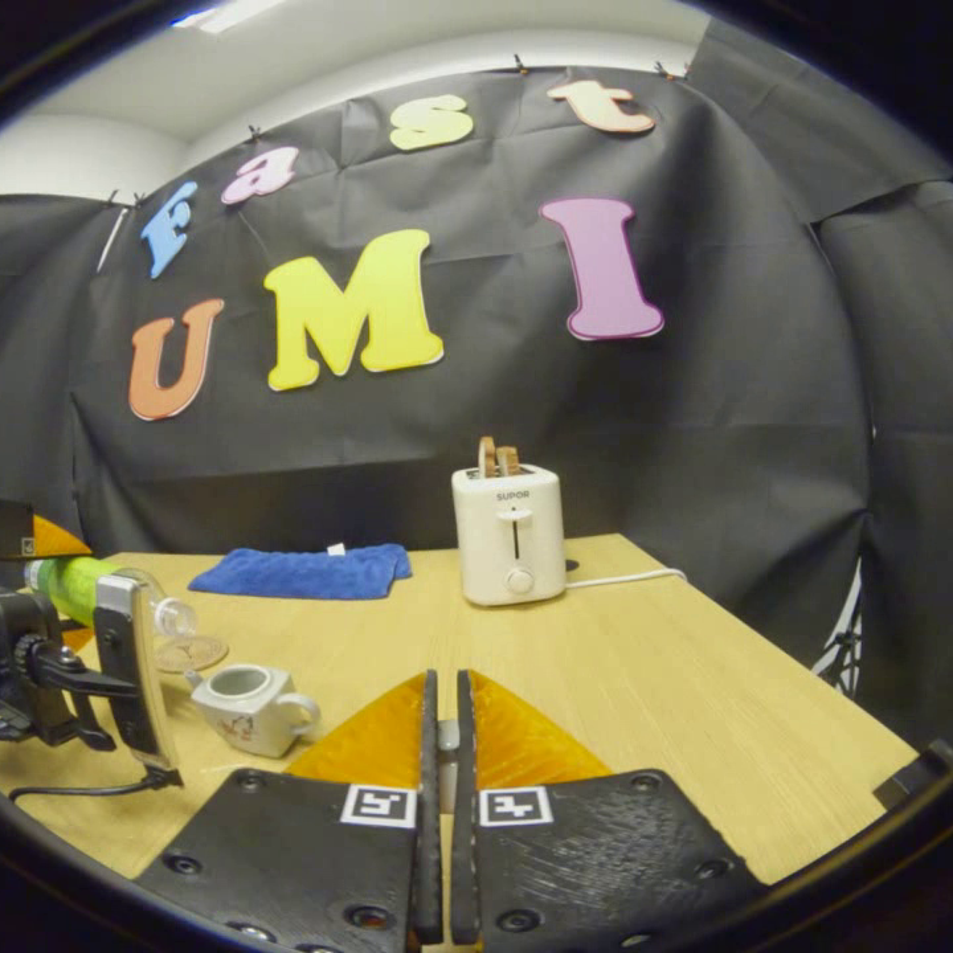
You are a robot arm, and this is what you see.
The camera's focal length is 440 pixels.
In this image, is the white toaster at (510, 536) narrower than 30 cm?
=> Yes
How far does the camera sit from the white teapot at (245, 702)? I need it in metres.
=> Approximately 0.227 m
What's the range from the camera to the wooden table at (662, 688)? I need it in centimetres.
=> Approximately 27.8 cm
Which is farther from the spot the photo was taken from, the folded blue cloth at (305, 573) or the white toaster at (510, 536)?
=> The folded blue cloth
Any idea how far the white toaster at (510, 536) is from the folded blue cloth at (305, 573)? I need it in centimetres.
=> Approximately 34.6 cm
